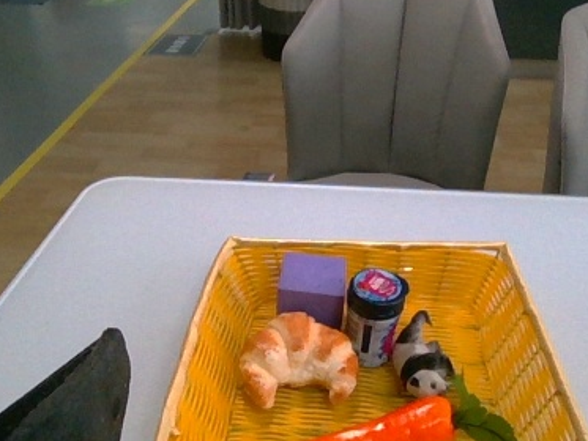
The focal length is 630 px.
Has pixel 500,284 got more than 120 centimetres of space between it and the camera?
No

what's the real distance pixel 352,71 to pixel 169,429
Round it. Say it as you would aloud.
Eighty-nine centimetres

Distance of pixel 169,429 from the lens? Round it. Say it as you would aloud.
Forty-one centimetres

How far away does pixel 500,339 sit from the point where this was shot? Round it. Say it as you would aloud.
Fifty-four centimetres

Along the viewing direction, how far away is pixel 473,95? Round it. Say it as you would aloud.
One hundred ten centimetres

From where this photo was taken, how far away is pixel 27,350? Round it. Say it as you would aloud.
Fifty-nine centimetres

Find the distance between pixel 364,255 and the camera. Round it. Say it as you would aloud.
Sixty centimetres

Estimate how far from the lens pixel 352,71 is. Round it. Say it as you would aloud.
One hundred eighteen centimetres

